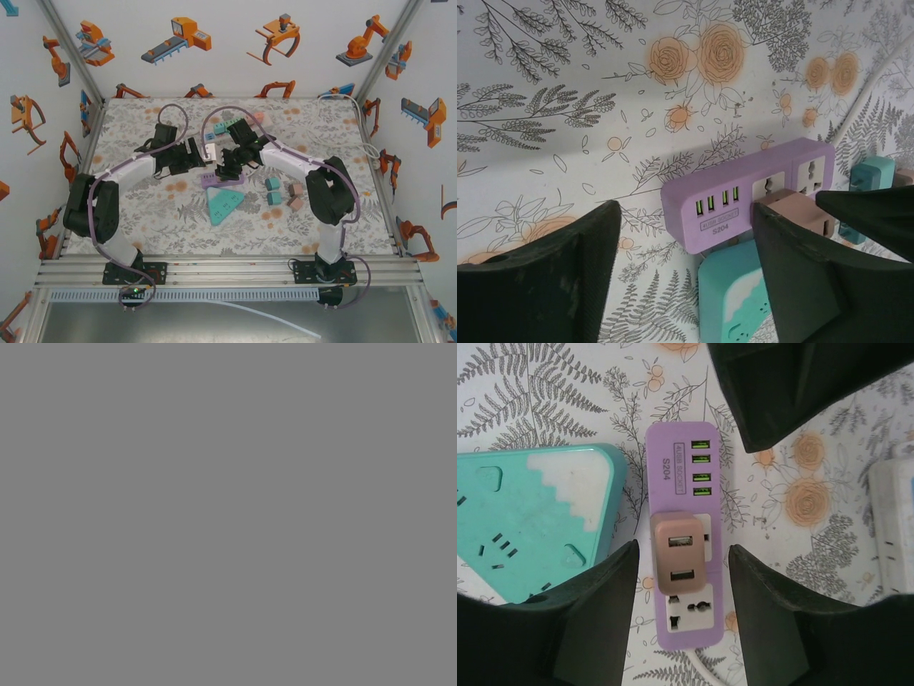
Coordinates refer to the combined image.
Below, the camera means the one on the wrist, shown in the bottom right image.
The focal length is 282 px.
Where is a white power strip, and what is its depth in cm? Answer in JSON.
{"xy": [892, 522], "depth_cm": 22.2}
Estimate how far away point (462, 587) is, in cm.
20.3
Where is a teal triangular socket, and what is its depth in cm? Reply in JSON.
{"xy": [529, 522], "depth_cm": 16.7}
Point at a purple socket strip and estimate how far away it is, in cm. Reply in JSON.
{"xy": [680, 471], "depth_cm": 18.6}
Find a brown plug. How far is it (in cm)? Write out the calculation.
Pixel: (680, 556)
Edges: (653, 555), (704, 551)
Size in the image = sqrt((704 - 653)**2 + (555 - 551)**2) = 51 px
Actual size ~ 2.6 cm
Distance = focal length * actual size / size in the image = 282 * 2.6 / 51 = 14.4 cm
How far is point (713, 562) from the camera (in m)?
0.196
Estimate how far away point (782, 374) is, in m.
0.093
